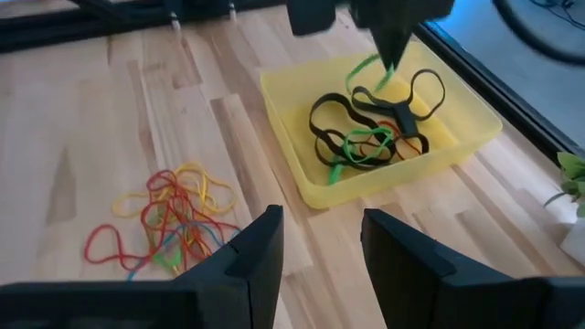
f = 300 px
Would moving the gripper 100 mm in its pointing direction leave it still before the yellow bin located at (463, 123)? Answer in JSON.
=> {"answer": true}
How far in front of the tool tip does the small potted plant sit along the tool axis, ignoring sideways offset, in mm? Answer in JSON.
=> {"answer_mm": 179}
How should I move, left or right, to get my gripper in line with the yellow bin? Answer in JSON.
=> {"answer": "right"}
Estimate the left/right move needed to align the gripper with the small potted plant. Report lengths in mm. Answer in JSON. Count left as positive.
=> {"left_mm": -262}
